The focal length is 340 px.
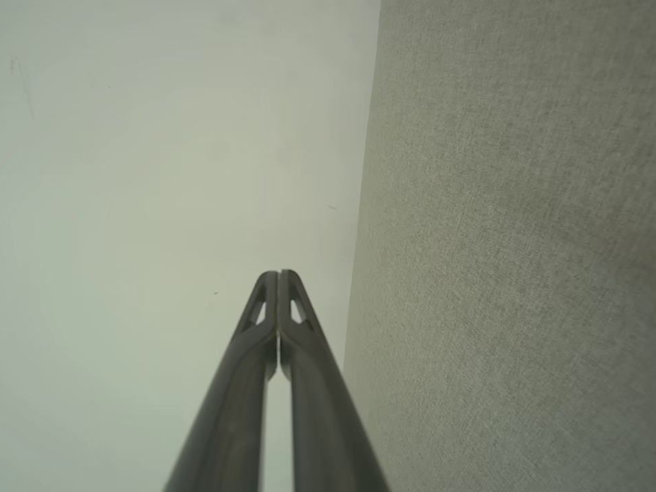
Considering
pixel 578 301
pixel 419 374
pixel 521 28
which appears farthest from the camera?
pixel 419 374

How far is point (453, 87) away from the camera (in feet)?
0.764

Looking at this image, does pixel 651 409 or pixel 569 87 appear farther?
pixel 569 87

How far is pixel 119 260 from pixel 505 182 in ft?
1.796

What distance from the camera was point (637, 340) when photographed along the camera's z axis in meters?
0.125

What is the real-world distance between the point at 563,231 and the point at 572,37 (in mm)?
80

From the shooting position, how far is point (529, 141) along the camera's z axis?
172mm

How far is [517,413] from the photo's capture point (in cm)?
17.5

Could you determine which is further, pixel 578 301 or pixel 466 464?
pixel 466 464

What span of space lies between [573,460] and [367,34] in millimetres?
519

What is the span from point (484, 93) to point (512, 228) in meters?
0.080

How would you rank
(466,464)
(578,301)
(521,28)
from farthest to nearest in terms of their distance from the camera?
(466,464) > (521,28) > (578,301)

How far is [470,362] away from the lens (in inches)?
8.24

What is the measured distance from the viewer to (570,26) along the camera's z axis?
152 mm

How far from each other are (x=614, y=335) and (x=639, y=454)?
0.044 meters

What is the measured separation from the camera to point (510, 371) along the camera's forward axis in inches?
7.09

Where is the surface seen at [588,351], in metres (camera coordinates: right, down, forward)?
(0.106, 0.043, 0.142)

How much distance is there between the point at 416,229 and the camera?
0.914ft

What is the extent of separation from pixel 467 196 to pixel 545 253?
0.064 m

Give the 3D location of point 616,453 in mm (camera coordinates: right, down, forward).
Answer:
(112, 80, 130)

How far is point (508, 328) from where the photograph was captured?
18.2cm

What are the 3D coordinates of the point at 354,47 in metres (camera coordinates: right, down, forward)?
(0.036, -0.277, 0.492)
